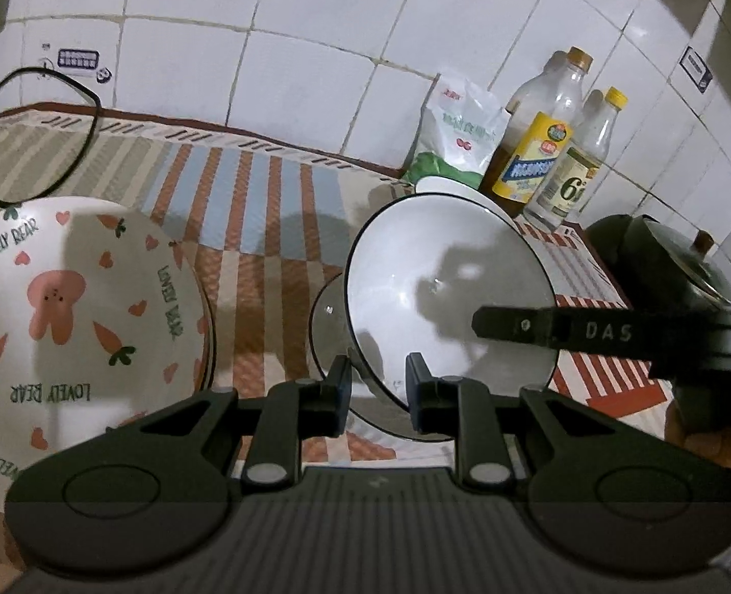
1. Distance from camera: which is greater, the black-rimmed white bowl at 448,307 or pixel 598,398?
pixel 598,398
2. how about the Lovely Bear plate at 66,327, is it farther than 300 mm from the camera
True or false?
False
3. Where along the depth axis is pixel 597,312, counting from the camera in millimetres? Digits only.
127
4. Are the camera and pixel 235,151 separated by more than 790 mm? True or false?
False
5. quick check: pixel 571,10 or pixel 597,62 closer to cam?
pixel 571,10
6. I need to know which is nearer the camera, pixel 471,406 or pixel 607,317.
pixel 471,406
